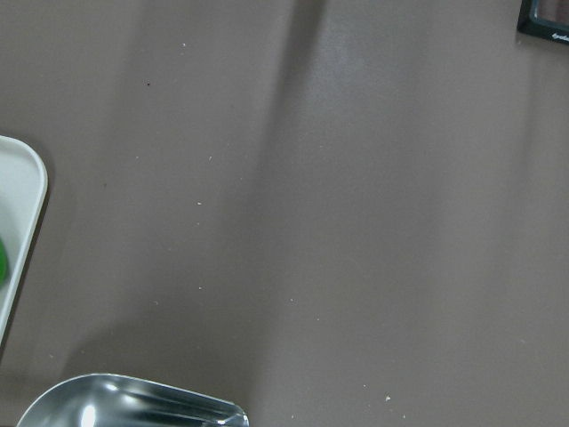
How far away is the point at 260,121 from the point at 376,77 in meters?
0.098

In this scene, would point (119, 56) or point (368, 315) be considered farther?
point (119, 56)

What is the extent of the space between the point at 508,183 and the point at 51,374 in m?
0.374

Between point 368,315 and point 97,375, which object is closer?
point 97,375

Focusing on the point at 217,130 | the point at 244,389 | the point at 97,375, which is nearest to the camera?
the point at 97,375

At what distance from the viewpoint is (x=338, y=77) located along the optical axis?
32.7cm

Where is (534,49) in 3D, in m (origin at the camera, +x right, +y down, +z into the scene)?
(0.201, -0.131, 0.330)

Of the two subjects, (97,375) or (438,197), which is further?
(438,197)

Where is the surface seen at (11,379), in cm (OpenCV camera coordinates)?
(-20.3, 12.3, 30.2)

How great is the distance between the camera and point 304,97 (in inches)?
12.81

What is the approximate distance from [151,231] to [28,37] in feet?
0.622

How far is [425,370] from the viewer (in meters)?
0.302

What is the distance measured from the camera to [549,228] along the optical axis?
0.314 meters

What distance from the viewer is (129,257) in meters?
0.312

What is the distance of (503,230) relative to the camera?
0.314 meters

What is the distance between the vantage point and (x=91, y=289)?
30.9cm

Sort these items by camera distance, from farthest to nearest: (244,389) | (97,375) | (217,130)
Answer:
(217,130), (244,389), (97,375)

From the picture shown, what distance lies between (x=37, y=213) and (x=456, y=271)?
318mm

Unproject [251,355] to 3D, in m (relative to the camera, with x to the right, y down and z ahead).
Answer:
(-0.025, 0.106, 0.303)

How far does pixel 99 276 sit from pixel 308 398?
0.592 ft

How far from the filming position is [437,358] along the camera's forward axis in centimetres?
30.3

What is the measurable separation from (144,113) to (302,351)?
22.0 cm

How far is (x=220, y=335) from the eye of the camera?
30.5cm
